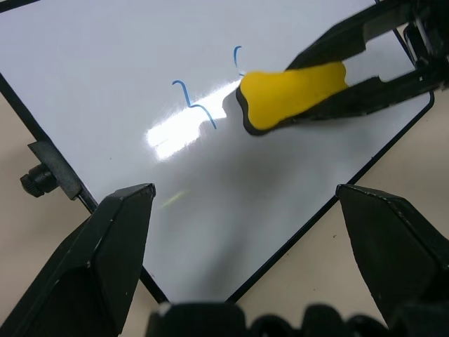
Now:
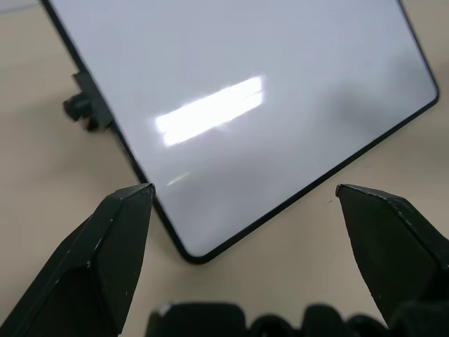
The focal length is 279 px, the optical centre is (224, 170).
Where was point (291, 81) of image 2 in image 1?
hidden
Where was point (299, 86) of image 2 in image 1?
hidden
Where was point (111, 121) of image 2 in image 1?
[79, 189]
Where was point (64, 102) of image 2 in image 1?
[23, 178]
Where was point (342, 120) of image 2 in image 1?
[336, 142]
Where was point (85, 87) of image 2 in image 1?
[45, 157]
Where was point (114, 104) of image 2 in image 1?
[80, 170]
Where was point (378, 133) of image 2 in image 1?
[376, 149]
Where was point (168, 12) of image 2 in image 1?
[131, 56]
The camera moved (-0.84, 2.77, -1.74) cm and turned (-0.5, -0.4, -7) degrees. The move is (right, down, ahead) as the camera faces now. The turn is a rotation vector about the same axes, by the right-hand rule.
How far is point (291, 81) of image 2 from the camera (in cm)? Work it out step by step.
Same point in image 1: hidden, so can't triangulate
Depth by eye ≈ 20.2 cm
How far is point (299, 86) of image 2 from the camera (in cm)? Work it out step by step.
Same point in image 1: hidden, so can't triangulate
Depth by eye ≈ 20.4 cm
